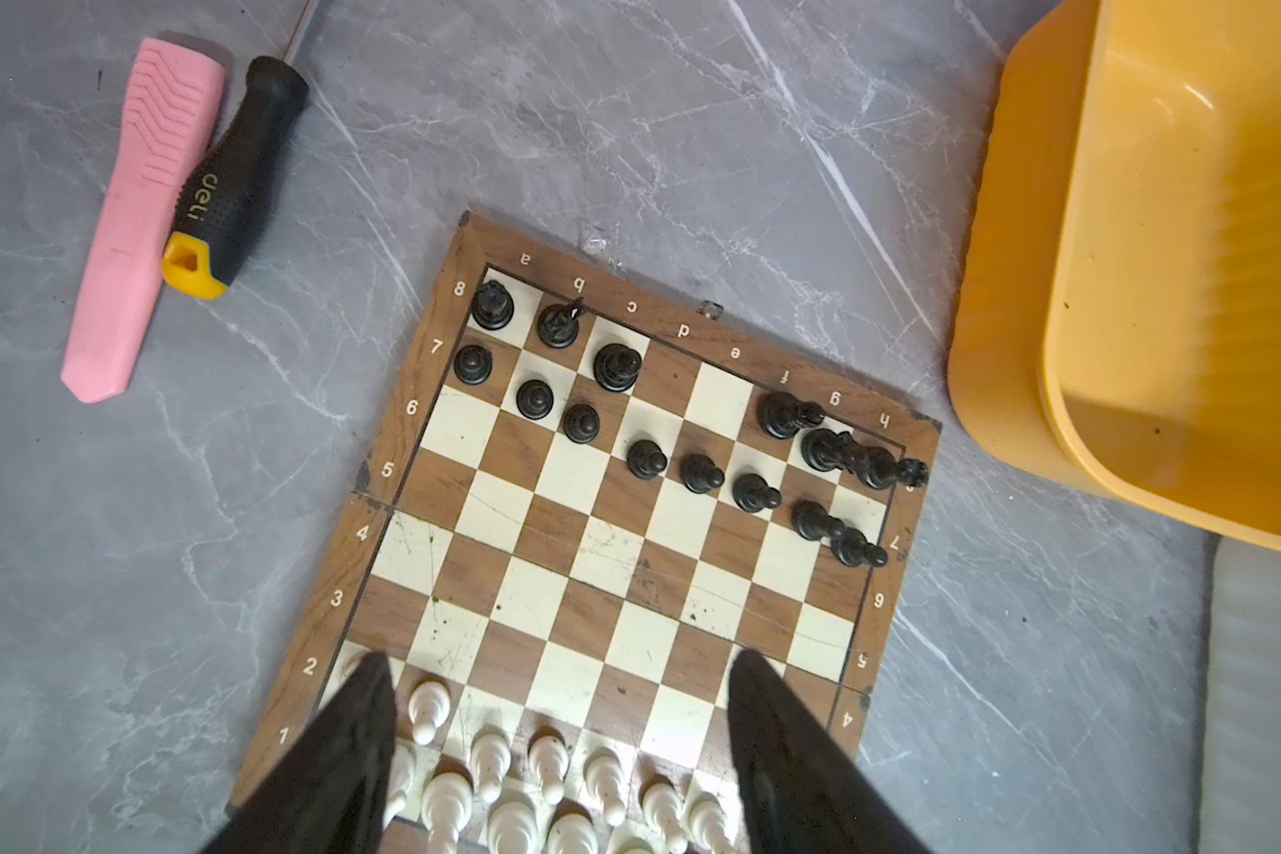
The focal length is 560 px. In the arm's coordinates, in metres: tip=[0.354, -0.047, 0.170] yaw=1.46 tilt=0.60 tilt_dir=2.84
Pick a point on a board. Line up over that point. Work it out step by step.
Board: pixel (576, 591)
Going straight down, the gripper lands at: (514, 541)
Gap right in the image ≈ 0.026 m
Gap up in the image ≈ -0.019 m
Image right, in the arm's axes = (cos(yaw), sin(yaw)) = (cos(1.46), sin(1.46)) = (0.111, 0.994)
Image up, in the arm's axes = (-sin(yaw), cos(yaw)) = (-0.994, 0.111)
Move = gap right × image right + gap up × image up = 0.026 × (0.111, 0.994) + (-0.019) × (-0.994, 0.111) = (0.022, 0.024) m
Target = tip + move = (0.354, -0.047) + (0.022, 0.024) = (0.376, -0.023) m
Length of the move = √(0.022² + 0.024²) = 0.033 m
Already lined up (within 0.02 m)? 0.033 ≥ 0.02, so no
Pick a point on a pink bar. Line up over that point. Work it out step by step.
Pink bar: pixel (175, 83)
Going straight down, the gripper lands at: (514, 541)
Gap right in the image ≈ -0.141 m
Gap up in the image ≈ 0.177 m
Image right, in the arm's axes = (cos(yaw), sin(yaw)) = (cos(1.46), sin(1.46)) = (0.111, 0.994)
Image up, in the arm's axes = (-sin(yaw), cos(yaw)) = (-0.994, 0.111)
Move = gap right × image right + gap up × image up = -0.141 × (0.111, 0.994) + 0.177 × (-0.994, 0.111) = (-0.192, -0.121) m
Target = tip + move = (0.354, -0.047) + (-0.192, -0.121) = (0.162, -0.168) m
Length of the move = √((-0.192)² + (-0.121)²) = 0.227 m
Already lined up (within 0.02 m)? 0.227 ≥ 0.02, so no
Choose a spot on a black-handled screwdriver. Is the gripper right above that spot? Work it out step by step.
Black-handled screwdriver: pixel (225, 208)
Going straight down, the gripper lands at: (514, 541)
Gap right in the image ≈ -0.113 m
Gap up in the image ≈ 0.124 m
Image right, in the arm's axes = (cos(yaw), sin(yaw)) = (cos(1.46), sin(1.46)) = (0.111, 0.994)
Image up, in the arm's axes = (-sin(yaw), cos(yaw)) = (-0.994, 0.111)
Move = gap right × image right + gap up × image up = -0.113 × (0.111, 0.994) + 0.124 × (-0.994, 0.111) = (-0.136, -0.099) m
Target = tip + move = (0.354, -0.047) + (-0.136, -0.099) = (0.218, -0.146) m
Length of the move = √((-0.136)² + (-0.099)²) = 0.168 m
Lined up (within 0.02 m)? 0.168 ≥ 0.02, so no
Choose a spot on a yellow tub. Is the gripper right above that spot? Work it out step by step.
Yellow tub: pixel (1166, 371)
Going straight down, the gripper lands at: (514, 541)
Gap right in the image ≈ 0.345 m
Gap up in the image ≈ 0.072 m
Image right, in the arm's axes = (cos(yaw), sin(yaw)) = (cos(1.46), sin(1.46)) = (0.111, 0.994)
Image up, in the arm's axes = (-sin(yaw), cos(yaw)) = (-0.994, 0.111)
Move = gap right × image right + gap up × image up = 0.345 × (0.111, 0.994) + 0.072 × (-0.994, 0.111) = (-0.033, 0.351) m
Target = tip + move = (0.354, -0.047) + (-0.033, 0.351) = (0.321, 0.304) m
Length of the move = √((-0.033)² + 0.351²) = 0.353 m
Lined up (within 0.02 m)? 0.353 ≥ 0.02, so no
